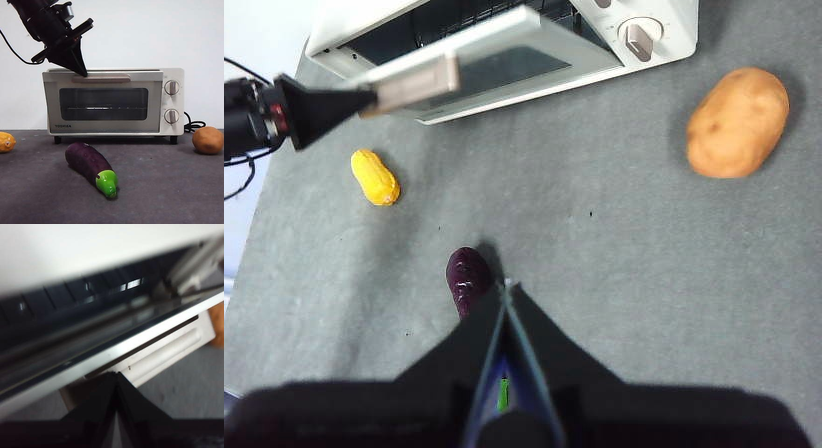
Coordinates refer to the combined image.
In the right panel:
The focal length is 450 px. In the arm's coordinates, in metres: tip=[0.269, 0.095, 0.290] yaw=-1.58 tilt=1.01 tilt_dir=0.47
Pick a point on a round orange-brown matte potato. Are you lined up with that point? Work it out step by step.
Round orange-brown matte potato: at (737, 121)
Going straight down, the gripper lands at: (728, 385)
Gap right in the picture ≈ 0.056 m
Gap up in the picture ≈ 0.175 m
Picture right, in the arm's axes = (cos(yaw), sin(yaw)) = (cos(-1.58), sin(-1.58)) = (-0.009, -1.000)
Picture up, in the arm's axes = (-sin(yaw), cos(yaw)) = (1.000, -0.009)
Move = gap right × picture right + gap up × picture up = 0.056 × (-0.009, -1.000) + 0.175 × (1.000, -0.009) = (0.174, -0.058) m
New position = tip + move = (0.269, 0.095) + (0.174, -0.058) = (0.443, 0.037) m
Distance to move = √(0.174² + (-0.058)²) = 0.183 m
Lined up (within 0.02 m)? 0.183 ≥ 0.02, so no
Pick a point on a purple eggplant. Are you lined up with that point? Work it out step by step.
Purple eggplant: at (468, 280)
Going straight down, the gripper lands at: (728, 385)
Gap right in the picture ≈ -0.223 m
Gap up in the picture ≈ 0.110 m
Picture right, in the arm's axes = (cos(yaw), sin(yaw)) = (cos(-1.58), sin(-1.58)) = (-0.009, -1.000)
Picture up, in the arm's axes = (-sin(yaw), cos(yaw)) = (1.000, -0.009)
Move = gap right × picture right + gap up × picture up = -0.223 × (-0.009, -1.000) + 0.110 × (1.000, -0.009) = (0.112, 0.222) m
New position = tip + move = (0.269, 0.095) + (0.112, 0.222) = (0.381, 0.317) m
Distance to move = √(0.112² + 0.222²) = 0.249 m
Lined up (within 0.02 m)? 0.249 ≥ 0.02, so no
